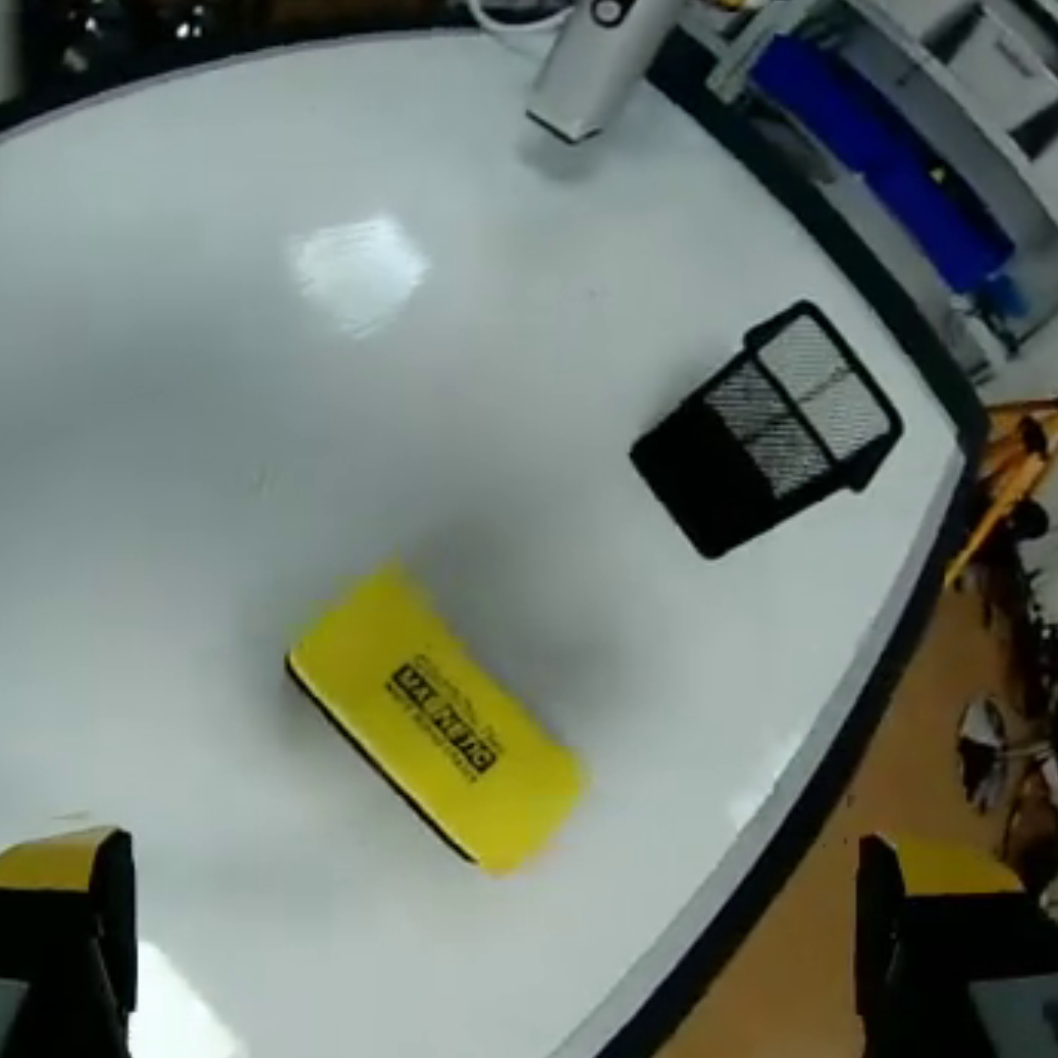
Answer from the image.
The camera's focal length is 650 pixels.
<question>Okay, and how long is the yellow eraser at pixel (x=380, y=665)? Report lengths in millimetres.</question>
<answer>109 mm.</answer>
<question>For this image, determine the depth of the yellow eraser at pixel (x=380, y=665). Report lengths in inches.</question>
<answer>8.3 in.</answer>
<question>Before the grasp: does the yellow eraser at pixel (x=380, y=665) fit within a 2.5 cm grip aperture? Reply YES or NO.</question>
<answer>NO.</answer>
